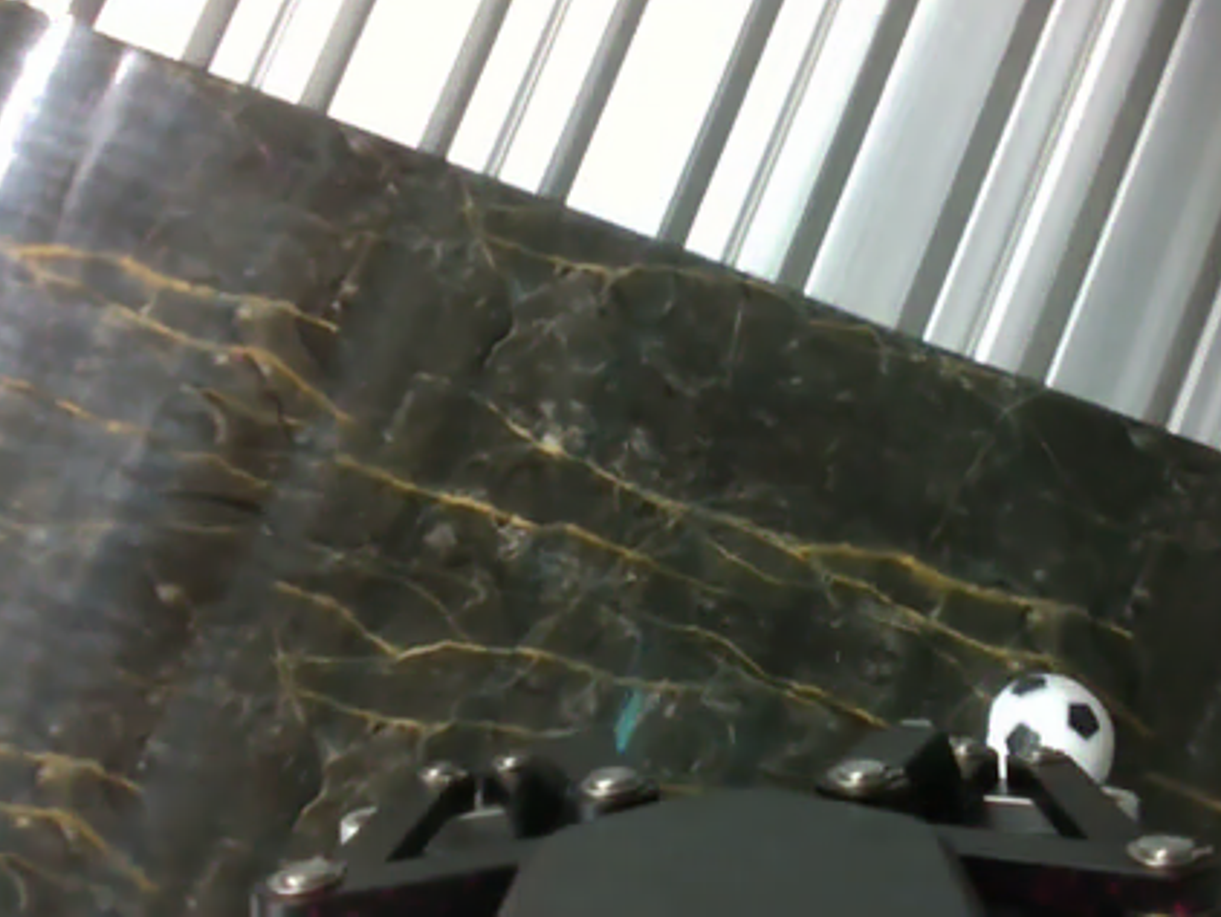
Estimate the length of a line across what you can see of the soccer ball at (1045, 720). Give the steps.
Physical size ≈ 3.3 cm
Edges: (991, 706), (1111, 737)
Size in pixels = √((1111 - 991)² + (737 - 706)²) = 124 px
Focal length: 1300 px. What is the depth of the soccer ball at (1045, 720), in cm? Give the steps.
Depth = focal length × physical size / size in pixels = 1300 × 3.3 / 124 = 34.6 cm
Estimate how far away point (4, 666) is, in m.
0.393
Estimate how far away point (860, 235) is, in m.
0.409
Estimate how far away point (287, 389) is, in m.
0.402
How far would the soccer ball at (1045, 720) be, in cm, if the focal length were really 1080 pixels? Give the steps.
Depth = focal length × physical size / size in pixels = 1080 × 3.3 / 124 = 28.7 cm
